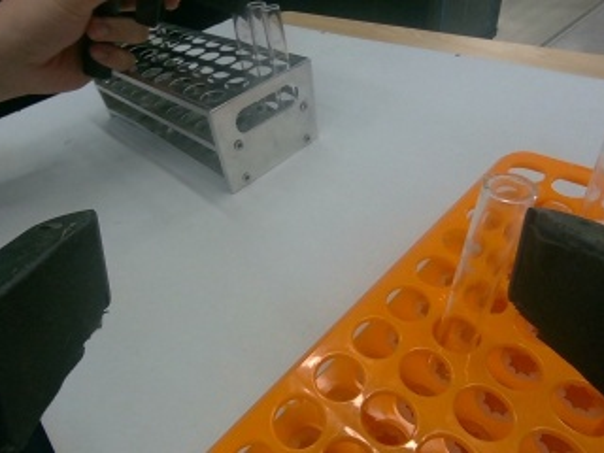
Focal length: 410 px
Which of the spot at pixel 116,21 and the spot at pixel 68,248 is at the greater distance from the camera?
The spot at pixel 116,21.
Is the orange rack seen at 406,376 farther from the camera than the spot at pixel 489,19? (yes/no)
No.
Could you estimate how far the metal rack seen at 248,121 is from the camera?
Approximately 316 millimetres.
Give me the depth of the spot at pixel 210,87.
Approximately 307 millimetres.
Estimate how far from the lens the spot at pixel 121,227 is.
Approximately 318 millimetres.
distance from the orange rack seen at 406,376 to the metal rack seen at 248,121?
Approximately 225 millimetres.
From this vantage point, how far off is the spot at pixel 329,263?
Approximately 265 millimetres.
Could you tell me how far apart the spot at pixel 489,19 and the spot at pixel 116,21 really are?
Approximately 1991 millimetres.
